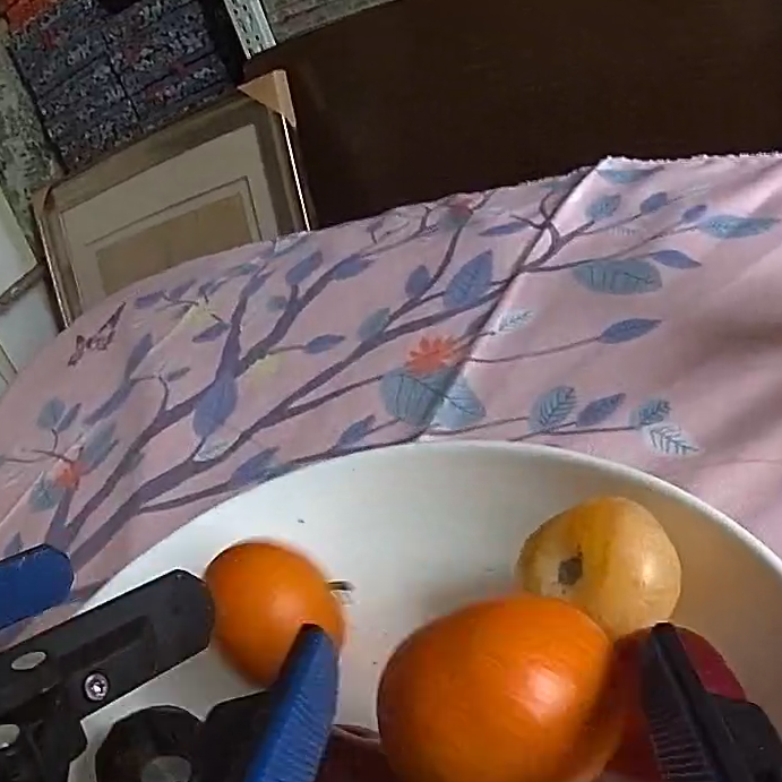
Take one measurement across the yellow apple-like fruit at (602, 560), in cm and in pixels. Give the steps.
Real span ~ 4.0 cm
Opposite edges: (540, 526), (678, 601)
Span in the image = sqrt((678 - 540)**2 + (601 - 526)**2) = 157 px
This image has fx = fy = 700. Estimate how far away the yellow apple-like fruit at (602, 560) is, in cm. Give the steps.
Distance from the camera = focal length * real span / span in the image = 700 * 4.0 / 157 = 17.8 cm
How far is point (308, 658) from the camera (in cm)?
10.8
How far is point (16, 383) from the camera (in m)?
0.50
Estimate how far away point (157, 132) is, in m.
1.03
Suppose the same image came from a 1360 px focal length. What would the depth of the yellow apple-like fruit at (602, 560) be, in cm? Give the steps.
Distance from the camera = focal length * real span / span in the image = 1360 * 4.0 / 157 = 34.6 cm
